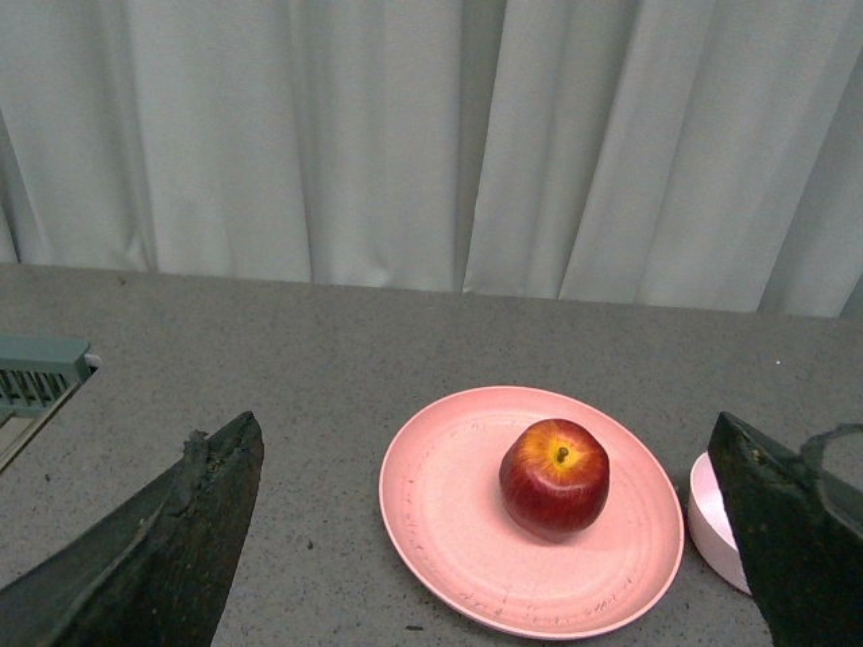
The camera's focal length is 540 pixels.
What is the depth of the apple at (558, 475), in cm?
38.5
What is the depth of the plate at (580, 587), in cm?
38.4
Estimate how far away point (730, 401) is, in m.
0.558
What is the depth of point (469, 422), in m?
0.487
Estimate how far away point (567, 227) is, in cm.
66.1
